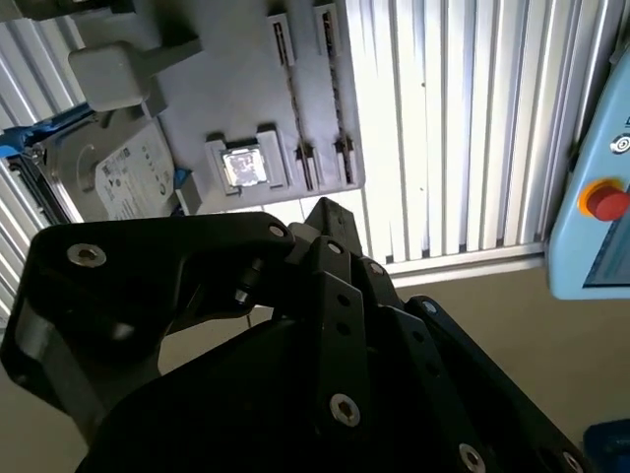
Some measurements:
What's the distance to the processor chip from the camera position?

The z-distance from the camera to the processor chip is 13.6 in.

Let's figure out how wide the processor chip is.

To grasp the processor chip, the gripper must open about 1.4 in.

